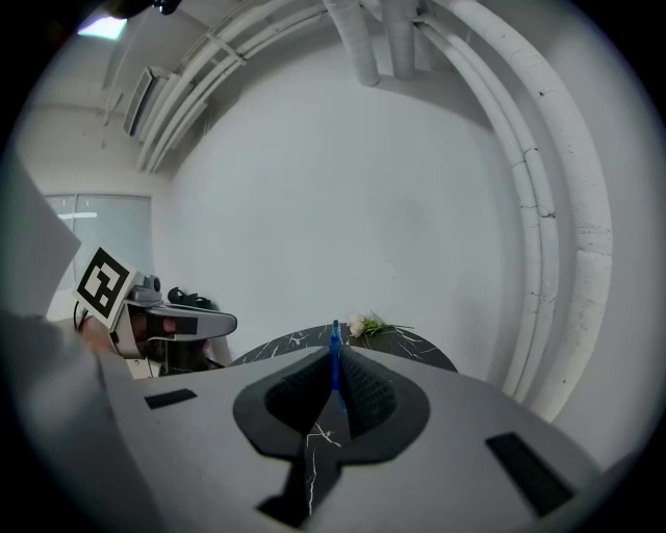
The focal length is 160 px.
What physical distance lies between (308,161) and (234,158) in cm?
73.2

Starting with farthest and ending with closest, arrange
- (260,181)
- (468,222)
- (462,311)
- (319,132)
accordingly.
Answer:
(260,181)
(319,132)
(462,311)
(468,222)

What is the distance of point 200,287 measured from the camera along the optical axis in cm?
135.6

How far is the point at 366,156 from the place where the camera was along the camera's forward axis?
67.4 cm

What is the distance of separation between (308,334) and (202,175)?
1789 millimetres

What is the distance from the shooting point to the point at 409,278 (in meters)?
0.687

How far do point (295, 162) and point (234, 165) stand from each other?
611 millimetres

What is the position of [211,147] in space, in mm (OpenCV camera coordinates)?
(-1220, -1201, 1089)

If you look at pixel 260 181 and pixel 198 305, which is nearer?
pixel 260 181

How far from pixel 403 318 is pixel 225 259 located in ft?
4.331

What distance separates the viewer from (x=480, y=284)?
22.54 inches

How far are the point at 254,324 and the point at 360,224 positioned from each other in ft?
3.404

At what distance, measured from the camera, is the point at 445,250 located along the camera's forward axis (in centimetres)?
61.6

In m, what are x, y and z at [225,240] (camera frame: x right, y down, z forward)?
(-0.870, -0.219, 1.095)

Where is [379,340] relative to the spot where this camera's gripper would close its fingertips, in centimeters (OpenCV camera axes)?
(18.6, 24.1, 49.0)

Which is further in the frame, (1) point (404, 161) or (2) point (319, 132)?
(2) point (319, 132)

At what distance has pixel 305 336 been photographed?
75.1cm

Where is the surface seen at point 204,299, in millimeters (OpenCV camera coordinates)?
(-1257, 295, 1251)

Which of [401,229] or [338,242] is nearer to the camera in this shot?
[401,229]

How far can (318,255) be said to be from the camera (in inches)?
32.71

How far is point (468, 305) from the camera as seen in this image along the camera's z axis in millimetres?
600

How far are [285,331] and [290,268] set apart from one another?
0.437 metres

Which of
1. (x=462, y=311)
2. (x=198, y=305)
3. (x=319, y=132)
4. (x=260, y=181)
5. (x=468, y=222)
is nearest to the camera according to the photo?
(x=468, y=222)

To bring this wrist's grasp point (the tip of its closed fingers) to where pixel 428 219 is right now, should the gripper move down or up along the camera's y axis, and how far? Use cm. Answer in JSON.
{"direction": "up", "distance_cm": 27.3}

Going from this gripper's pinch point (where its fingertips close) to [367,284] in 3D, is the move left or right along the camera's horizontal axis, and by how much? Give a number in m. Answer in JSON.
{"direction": "right", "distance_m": 0.167}

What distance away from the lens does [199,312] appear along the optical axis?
14.2 centimetres

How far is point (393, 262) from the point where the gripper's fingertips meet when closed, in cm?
66.5
